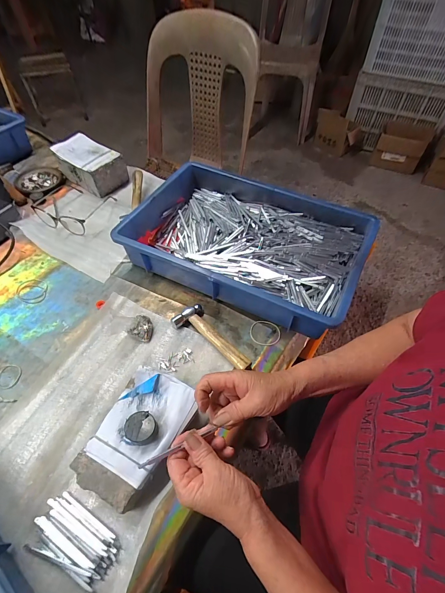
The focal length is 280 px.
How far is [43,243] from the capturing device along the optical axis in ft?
1.995

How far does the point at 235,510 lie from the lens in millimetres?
233

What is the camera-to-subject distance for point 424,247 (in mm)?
1289

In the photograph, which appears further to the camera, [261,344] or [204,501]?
[261,344]

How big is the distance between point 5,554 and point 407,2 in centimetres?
195.0

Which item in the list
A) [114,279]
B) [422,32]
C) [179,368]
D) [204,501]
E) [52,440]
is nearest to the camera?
[204,501]

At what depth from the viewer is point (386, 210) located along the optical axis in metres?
1.470

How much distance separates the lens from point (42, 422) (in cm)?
36.5

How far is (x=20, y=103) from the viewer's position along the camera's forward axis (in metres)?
1.884

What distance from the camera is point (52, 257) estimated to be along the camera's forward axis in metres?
0.595

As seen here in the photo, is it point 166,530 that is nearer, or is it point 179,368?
point 166,530

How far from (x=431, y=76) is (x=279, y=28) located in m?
0.775

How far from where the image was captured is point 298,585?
0.203 metres

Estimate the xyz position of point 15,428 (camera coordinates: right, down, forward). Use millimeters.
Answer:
(-283, 184, 357)

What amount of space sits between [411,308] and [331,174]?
2.782 feet

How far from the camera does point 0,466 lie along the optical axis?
32.5 cm

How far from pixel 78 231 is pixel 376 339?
0.608m

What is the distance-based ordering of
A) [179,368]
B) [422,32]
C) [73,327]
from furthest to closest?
[422,32]
[73,327]
[179,368]

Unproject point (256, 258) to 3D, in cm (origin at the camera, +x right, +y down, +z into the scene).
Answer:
(6.3, -6.1, 55.3)

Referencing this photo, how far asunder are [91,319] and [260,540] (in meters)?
0.426

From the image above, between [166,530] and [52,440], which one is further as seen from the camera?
[52,440]

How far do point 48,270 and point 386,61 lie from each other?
1.672 meters

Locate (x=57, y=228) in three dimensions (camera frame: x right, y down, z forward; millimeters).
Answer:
(-356, -134, 641)
